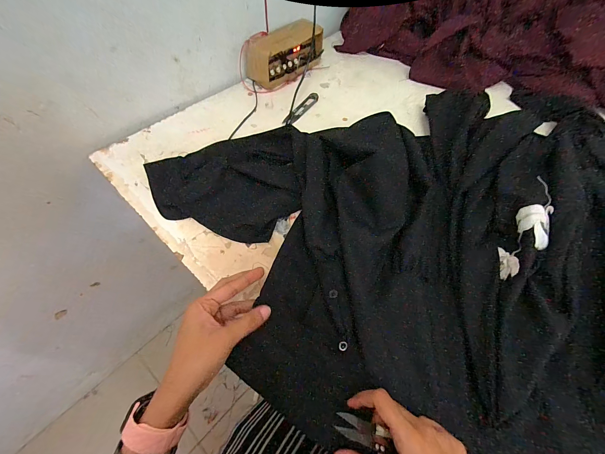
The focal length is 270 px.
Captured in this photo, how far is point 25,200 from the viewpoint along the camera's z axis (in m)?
0.486

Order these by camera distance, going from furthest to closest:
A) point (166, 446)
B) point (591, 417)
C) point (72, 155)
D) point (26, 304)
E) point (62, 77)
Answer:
point (26, 304) > point (72, 155) > point (62, 77) > point (591, 417) > point (166, 446)

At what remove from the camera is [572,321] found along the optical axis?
32.2 centimetres

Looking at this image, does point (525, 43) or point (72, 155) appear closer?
point (72, 155)

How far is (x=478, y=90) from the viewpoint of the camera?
23.46 inches

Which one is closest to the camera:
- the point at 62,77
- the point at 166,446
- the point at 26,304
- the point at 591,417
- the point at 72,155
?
the point at 166,446

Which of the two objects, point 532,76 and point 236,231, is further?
point 532,76

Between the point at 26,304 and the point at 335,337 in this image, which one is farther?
the point at 26,304

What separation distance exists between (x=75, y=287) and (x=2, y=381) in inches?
11.64

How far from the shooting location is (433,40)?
2.104 feet

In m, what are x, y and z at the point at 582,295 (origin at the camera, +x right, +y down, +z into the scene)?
(0.335, 0.082, 0.326)

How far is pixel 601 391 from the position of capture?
297 millimetres

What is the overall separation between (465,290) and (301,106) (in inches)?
18.17

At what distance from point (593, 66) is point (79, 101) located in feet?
3.322

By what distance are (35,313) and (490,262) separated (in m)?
0.890

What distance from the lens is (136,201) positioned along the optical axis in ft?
1.439

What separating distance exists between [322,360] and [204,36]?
1.973ft

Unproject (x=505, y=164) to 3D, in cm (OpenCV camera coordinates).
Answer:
(32.8, -10.0, 44.0)

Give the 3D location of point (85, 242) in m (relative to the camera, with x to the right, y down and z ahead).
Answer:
(-0.505, 0.037, 0.634)

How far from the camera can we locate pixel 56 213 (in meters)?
0.539

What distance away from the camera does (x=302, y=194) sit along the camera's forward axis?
1.384 feet

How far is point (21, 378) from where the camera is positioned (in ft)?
2.289

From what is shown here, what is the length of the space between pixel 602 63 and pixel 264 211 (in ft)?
2.561
